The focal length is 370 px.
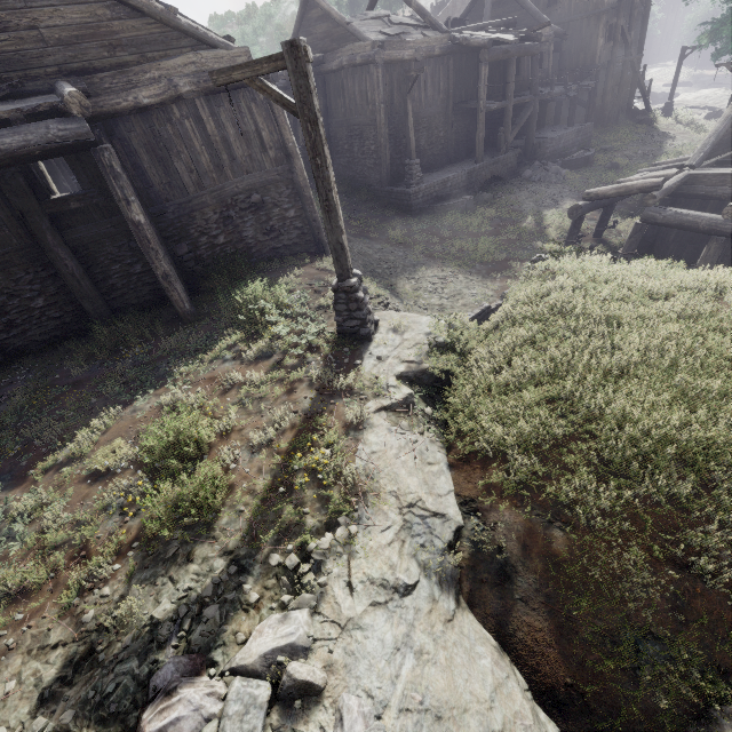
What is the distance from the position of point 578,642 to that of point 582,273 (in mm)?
6239

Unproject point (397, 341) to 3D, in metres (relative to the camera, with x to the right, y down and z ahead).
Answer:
(0.65, -0.51, 7.54)

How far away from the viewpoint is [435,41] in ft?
60.3

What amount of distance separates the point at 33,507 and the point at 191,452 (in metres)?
2.24

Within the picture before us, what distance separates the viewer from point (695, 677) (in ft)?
10.5

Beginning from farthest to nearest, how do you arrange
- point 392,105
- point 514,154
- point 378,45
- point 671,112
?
point 671,112 > point 514,154 > point 392,105 > point 378,45

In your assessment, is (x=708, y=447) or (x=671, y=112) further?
(x=671, y=112)

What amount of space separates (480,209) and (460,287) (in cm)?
733

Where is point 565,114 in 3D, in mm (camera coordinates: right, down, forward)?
(16368, -20589, 30016)

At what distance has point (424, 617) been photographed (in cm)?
375

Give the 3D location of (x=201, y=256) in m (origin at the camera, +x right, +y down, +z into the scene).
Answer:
(-5.01, -3.34, 11.18)

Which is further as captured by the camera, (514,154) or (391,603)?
(514,154)

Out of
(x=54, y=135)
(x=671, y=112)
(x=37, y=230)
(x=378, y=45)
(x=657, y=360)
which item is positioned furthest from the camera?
(x=671, y=112)

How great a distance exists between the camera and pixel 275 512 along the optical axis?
4.65 meters

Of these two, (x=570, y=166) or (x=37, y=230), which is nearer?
(x=37, y=230)

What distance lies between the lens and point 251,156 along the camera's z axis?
10.8 metres

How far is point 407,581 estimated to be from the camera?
3.94m

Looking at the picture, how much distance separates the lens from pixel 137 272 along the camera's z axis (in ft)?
34.2

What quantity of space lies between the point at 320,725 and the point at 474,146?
26.6 m

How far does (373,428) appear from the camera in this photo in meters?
5.72

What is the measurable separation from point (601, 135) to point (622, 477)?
33204 millimetres

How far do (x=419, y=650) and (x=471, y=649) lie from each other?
1.82 ft

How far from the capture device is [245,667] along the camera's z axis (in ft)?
11.0
